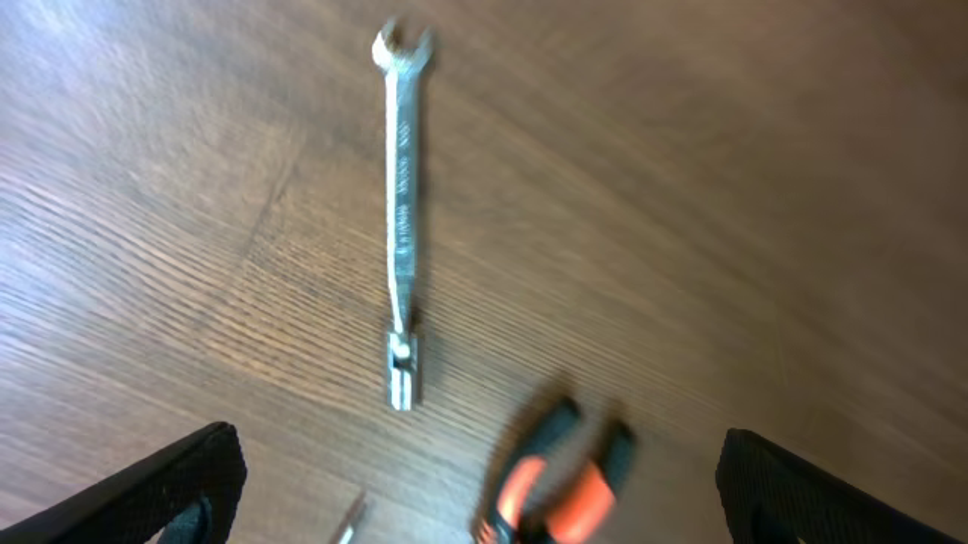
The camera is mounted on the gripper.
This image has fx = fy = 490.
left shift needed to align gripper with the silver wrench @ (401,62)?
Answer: Yes
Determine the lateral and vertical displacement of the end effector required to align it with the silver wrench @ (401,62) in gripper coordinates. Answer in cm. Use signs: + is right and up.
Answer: -3.0, 6.6
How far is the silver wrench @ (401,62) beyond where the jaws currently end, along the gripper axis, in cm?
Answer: 12.9
